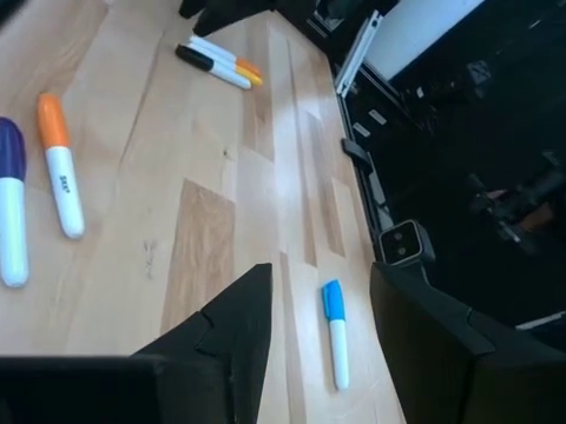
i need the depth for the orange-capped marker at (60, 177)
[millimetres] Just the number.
200

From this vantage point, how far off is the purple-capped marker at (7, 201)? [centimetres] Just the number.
17.5

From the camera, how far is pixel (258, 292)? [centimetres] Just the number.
8.4

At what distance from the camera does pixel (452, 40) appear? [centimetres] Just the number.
269.0

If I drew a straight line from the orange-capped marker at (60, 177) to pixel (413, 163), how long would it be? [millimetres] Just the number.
2645

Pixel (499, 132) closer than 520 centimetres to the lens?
Yes.

